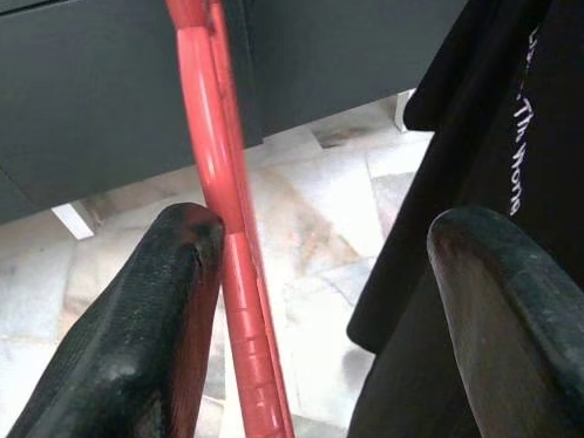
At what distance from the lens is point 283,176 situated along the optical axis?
103.0cm

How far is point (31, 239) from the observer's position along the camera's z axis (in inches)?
39.22

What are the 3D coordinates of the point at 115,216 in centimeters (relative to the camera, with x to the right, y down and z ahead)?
(-37.0, -0.7, 101.4)

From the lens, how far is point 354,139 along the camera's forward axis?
1071 millimetres

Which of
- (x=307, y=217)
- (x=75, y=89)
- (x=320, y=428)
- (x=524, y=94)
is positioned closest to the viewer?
(x=524, y=94)

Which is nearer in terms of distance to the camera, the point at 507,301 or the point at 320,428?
the point at 507,301

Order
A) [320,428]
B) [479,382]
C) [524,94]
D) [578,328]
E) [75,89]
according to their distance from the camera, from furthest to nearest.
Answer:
[320,428], [75,89], [524,94], [479,382], [578,328]

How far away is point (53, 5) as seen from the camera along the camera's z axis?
50.9 cm

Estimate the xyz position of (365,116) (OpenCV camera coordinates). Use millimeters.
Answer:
(172, -240, 1106)

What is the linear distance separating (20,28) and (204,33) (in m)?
0.511

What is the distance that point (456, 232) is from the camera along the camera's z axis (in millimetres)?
89

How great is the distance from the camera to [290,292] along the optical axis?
0.902 meters

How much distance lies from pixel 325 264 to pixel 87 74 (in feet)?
1.748

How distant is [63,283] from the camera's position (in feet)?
3.088

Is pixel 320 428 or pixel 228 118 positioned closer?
pixel 228 118

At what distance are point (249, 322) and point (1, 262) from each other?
1037 millimetres

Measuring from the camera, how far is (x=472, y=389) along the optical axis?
0.085m

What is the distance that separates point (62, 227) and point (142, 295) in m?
1.046

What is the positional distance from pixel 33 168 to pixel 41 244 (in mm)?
357

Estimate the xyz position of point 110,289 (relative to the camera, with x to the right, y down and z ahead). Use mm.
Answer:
(-26, 10, 69)

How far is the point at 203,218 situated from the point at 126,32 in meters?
0.548

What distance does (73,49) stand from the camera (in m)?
0.557
